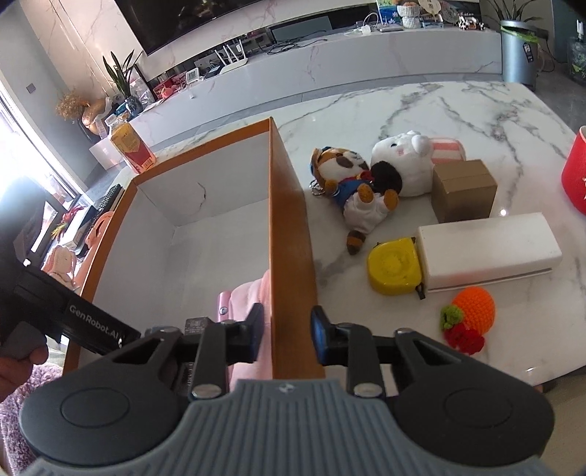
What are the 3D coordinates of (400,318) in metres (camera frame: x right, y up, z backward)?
(0.096, -0.063, -0.222)

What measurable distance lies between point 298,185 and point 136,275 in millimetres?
228

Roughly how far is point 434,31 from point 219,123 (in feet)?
5.00

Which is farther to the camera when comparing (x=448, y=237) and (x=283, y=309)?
(x=448, y=237)

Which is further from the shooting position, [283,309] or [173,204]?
[173,204]

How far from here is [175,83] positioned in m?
1.69

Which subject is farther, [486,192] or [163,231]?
[163,231]

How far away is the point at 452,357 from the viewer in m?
0.07

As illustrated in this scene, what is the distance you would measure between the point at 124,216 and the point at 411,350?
34.5cm

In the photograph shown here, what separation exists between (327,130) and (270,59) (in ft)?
4.35

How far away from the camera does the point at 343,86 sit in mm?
1450

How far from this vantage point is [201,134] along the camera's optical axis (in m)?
0.62

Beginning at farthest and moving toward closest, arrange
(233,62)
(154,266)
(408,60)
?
(233,62)
(408,60)
(154,266)

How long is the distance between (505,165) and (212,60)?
1.96m

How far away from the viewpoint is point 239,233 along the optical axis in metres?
0.35

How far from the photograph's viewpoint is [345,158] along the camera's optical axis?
28.7 centimetres

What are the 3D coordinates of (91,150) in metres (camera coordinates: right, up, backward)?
(-1.877, 0.899, -1.976)

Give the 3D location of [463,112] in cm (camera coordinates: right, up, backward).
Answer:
(29.7, 22.9, -36.1)

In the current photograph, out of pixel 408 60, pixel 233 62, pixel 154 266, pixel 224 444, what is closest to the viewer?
pixel 224 444

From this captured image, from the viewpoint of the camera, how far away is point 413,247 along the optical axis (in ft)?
0.78

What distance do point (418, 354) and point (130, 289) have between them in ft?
1.04

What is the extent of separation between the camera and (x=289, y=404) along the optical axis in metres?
0.05

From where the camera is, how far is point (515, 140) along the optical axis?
0.951ft
